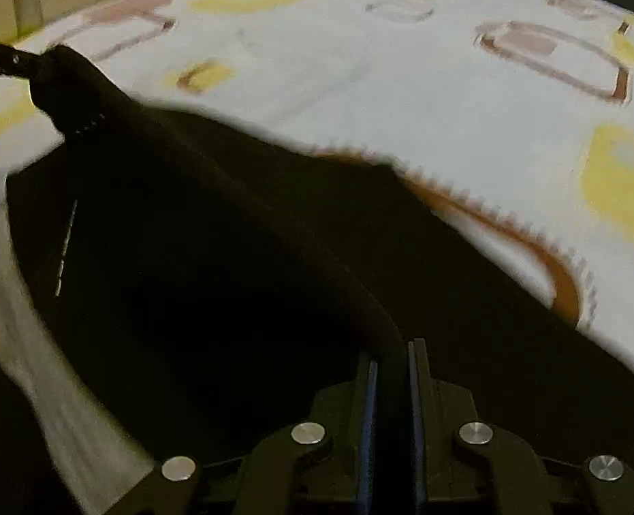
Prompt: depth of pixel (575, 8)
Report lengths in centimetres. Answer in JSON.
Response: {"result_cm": 80.1}

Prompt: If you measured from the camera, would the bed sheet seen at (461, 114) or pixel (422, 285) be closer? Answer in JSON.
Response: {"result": "pixel (422, 285)"}

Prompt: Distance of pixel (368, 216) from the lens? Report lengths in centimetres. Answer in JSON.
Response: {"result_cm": 26.6}

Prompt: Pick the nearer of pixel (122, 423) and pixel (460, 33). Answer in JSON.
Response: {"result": "pixel (122, 423)"}

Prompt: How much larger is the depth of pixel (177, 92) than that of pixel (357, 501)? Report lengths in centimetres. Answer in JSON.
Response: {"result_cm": 35.5}

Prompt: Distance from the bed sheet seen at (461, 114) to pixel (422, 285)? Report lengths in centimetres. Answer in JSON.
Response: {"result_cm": 21.8}

